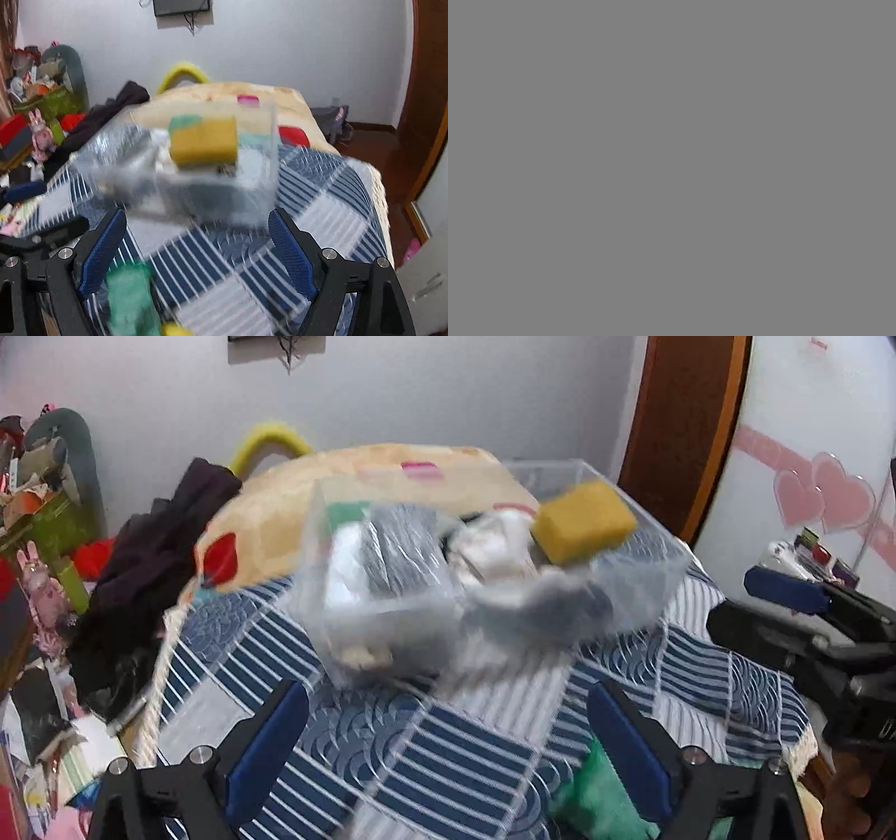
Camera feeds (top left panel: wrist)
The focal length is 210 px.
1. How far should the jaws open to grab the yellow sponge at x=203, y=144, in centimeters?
6.6cm.
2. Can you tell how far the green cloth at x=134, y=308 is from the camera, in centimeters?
13.1cm.
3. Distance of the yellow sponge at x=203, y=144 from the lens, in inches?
7.7in.
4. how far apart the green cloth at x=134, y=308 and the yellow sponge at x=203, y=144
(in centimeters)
15.9cm.
